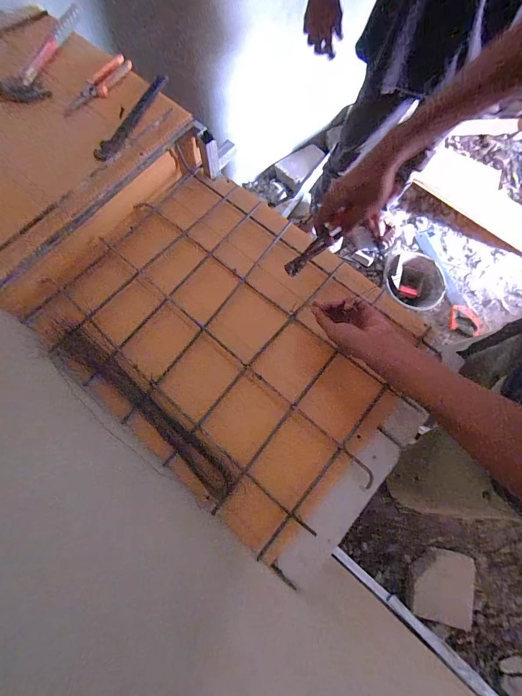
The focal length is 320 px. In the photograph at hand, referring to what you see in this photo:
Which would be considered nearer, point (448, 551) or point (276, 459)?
point (276, 459)

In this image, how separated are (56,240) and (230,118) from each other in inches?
45.07

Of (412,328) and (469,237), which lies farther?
(469,237)

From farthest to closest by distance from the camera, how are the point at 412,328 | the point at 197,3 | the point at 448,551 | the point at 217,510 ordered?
the point at 448,551, the point at 197,3, the point at 412,328, the point at 217,510

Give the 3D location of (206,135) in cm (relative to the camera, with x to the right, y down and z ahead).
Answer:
(-11.7, -45.5, 69.3)

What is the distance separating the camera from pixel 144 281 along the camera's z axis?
2.201 ft

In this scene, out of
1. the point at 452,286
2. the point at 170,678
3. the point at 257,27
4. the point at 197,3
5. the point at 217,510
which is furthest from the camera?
the point at 452,286

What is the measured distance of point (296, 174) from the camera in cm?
163.0

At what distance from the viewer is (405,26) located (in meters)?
0.747

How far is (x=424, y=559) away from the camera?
48.53 inches

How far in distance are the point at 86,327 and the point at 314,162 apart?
1.480m

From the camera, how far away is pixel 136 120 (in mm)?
654

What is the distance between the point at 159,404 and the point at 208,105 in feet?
4.333

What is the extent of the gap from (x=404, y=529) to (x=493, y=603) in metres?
0.382

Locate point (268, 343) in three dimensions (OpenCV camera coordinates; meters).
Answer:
(0.015, -0.008, 0.631)

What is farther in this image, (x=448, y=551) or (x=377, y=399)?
(x=448, y=551)

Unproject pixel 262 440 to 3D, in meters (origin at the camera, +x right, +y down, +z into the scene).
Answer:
(0.002, 0.167, 0.583)

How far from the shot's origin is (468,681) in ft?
3.486

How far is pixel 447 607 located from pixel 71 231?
5.477ft

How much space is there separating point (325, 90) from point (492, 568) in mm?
2112

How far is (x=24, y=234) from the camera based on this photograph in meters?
0.610

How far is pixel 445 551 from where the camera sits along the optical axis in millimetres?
1236

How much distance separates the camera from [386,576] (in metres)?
1.193
